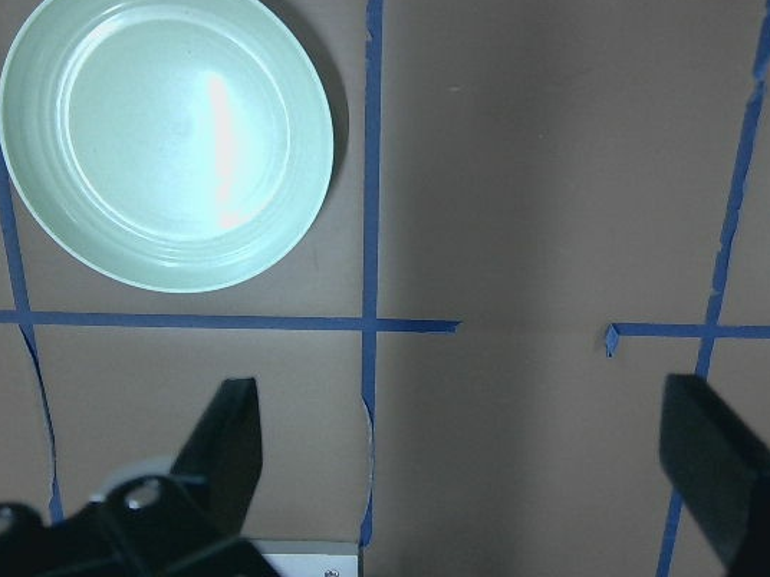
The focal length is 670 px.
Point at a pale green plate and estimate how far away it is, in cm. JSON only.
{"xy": [164, 118], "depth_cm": 41.6}
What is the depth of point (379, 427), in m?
0.496
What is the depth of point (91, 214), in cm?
42.8
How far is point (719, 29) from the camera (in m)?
0.407
